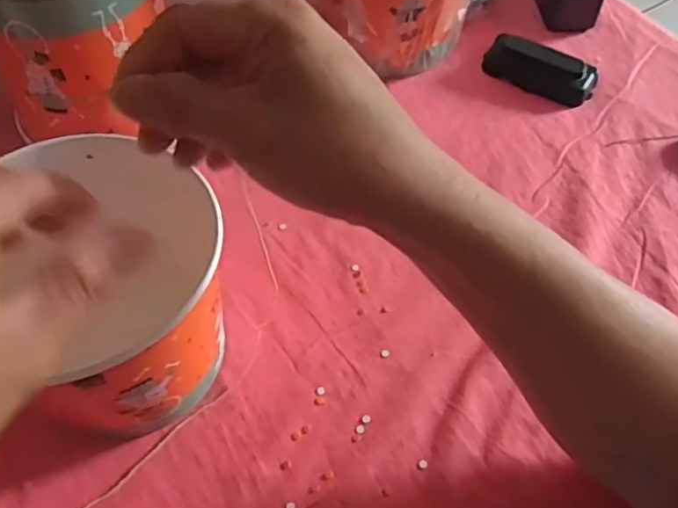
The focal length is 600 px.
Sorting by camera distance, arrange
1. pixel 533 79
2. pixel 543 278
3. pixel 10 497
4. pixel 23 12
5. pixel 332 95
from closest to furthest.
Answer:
pixel 332 95 < pixel 543 278 < pixel 10 497 < pixel 23 12 < pixel 533 79

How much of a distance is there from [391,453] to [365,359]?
69 mm

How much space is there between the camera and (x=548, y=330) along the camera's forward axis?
27.4 cm

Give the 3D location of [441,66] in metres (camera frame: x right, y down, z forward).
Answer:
(0.106, -0.192, 0.610)

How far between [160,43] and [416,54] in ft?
1.238

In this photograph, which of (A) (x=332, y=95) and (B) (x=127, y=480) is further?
(B) (x=127, y=480)

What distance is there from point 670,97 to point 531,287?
433mm

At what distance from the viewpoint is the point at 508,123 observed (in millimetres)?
564

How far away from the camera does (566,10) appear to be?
0.639m

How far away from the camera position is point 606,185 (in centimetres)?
51.8

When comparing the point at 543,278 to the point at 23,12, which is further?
the point at 23,12

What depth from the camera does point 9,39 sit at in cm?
43.0

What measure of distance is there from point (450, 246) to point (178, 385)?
0.197 metres

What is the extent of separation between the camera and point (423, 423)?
1.323ft

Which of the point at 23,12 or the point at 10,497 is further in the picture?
the point at 23,12

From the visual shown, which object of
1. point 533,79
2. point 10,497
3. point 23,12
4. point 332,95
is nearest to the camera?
point 332,95

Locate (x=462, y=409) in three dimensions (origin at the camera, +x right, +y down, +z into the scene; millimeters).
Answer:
(85, 107, 409)

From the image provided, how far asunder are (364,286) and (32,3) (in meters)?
0.314

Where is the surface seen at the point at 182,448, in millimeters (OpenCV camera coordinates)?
(-104, 129, 396)

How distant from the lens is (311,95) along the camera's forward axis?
9.13 inches

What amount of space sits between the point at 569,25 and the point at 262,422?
1.743ft

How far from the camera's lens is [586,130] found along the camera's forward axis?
55.9cm

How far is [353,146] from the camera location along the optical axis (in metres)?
0.235
